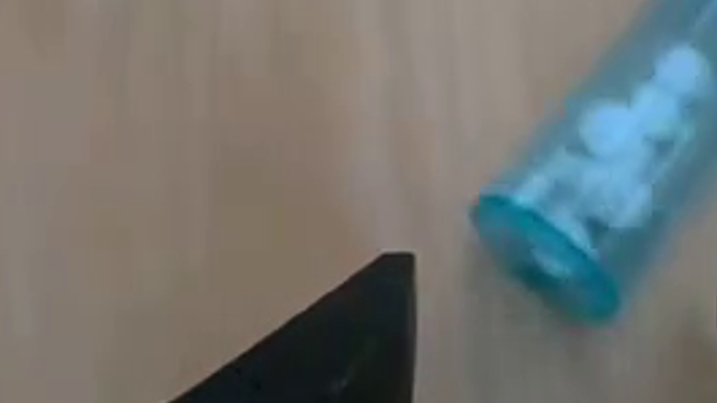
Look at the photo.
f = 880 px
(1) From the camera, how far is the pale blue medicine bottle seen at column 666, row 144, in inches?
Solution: approx. 4.3 inches
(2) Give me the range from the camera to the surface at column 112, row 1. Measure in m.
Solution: approx. 0.141 metres
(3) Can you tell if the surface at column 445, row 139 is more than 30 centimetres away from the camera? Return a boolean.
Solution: false
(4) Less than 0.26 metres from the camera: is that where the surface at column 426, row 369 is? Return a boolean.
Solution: true
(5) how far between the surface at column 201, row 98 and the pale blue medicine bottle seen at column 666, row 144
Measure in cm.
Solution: approx. 6.8 centimetres
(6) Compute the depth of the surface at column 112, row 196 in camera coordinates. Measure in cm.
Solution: approx. 12.8 centimetres
